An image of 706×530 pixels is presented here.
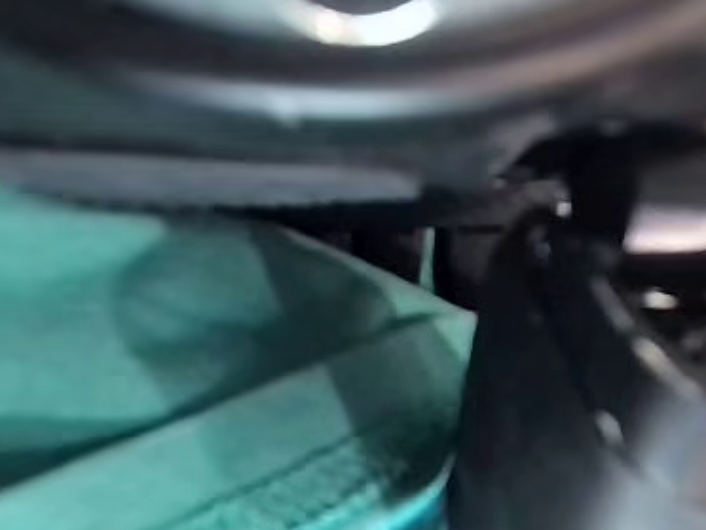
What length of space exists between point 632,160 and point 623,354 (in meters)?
0.018

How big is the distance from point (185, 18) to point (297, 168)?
0.69 inches

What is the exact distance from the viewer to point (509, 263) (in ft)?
0.190

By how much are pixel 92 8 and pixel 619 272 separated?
0.160ft

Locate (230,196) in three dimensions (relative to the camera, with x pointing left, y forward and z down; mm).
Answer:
(15, 69, -8)

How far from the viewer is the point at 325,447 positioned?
72 millimetres

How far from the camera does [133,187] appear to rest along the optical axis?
6.7 cm

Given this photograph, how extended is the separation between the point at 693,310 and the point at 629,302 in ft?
0.038

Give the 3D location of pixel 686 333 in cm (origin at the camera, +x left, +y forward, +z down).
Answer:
(-2.9, 5.0, 0.6)

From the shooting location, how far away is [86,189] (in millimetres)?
67

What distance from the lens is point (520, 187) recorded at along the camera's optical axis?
6.3 cm

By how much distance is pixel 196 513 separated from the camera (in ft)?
0.221

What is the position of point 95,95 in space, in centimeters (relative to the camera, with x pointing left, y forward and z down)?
(2.3, 5.2, -1.5)

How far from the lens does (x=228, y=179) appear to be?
0.063m

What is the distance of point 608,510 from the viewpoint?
0.046 meters

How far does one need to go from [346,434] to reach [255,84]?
0.045 metres

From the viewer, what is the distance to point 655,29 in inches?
1.82
